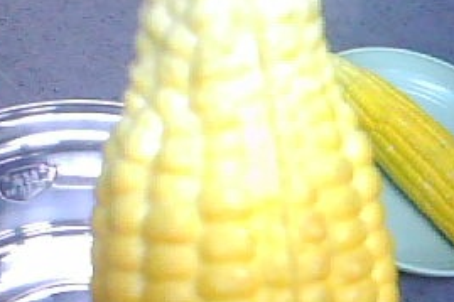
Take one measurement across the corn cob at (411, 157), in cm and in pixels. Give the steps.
True size: about 4.9 cm
Edges: (391, 178), (443, 127)
Size in the image = sqrt((443 - 391)^2 + (178 - 127)^2) = 73 px
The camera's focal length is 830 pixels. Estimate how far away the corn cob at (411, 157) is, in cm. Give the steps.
Depth = focal length * true size / size in the image = 830 * 4.9 / 73 = 55.7 cm
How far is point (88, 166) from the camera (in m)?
0.402
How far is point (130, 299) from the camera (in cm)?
9.5
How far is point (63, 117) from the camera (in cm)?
39.0
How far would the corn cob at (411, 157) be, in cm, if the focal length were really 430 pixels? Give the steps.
Depth = focal length * true size / size in the image = 430 * 4.9 / 73 = 28.9 cm
